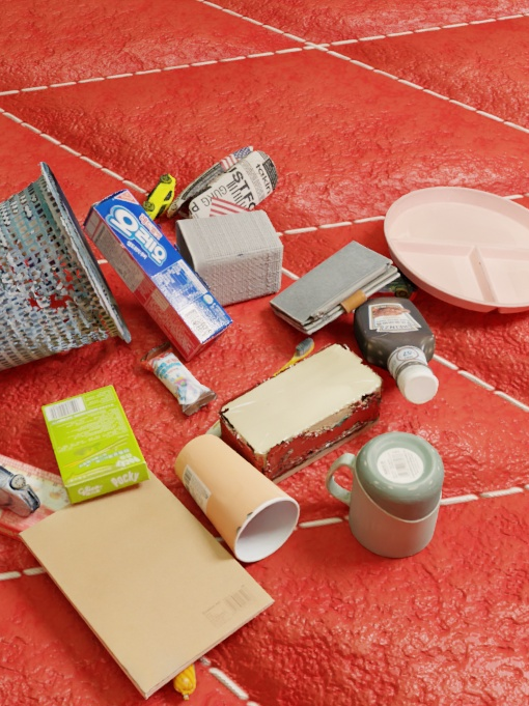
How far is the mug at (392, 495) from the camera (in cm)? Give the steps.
Edge pixels: (390, 431), (390, 558)
True span ≈ 12.2 cm
Span in the image = 558 − 431 = 127 px
Focal length ≈ 950 px
Depth = focal length × true span ÷ span in the image = 950 × 12.2 ÷ 127 = 91.3 cm
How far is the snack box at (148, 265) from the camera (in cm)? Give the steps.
Edge pixels: (100, 201), (210, 342)
True span ≈ 20.9 cm
Span in the image = √((210 − 100)² + (342 − 201)²) = 179 px
Depth = focal length × true span ÷ span in the image = 950 × 20.9 ÷ 179 = 110.9 cm
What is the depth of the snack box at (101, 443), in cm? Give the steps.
Edge pixels: (78, 394), (110, 493)
True span ≈ 10.9 cm
Span in the image = √((110 − 78)² + (493 − 394)²) = 104 px
Depth = focal length × true span ÷ span in the image = 950 × 10.9 ÷ 104 = 99.6 cm
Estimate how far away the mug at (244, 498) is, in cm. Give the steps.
Edge pixels: (177, 456), (284, 544)
True span ≈ 13.8 cm
Span in the image = √((284 − 177)² + (544 − 456)²) = 139 px
Depth = focal length × true span ÷ span in the image = 950 × 13.8 ÷ 139 = 94.3 cm
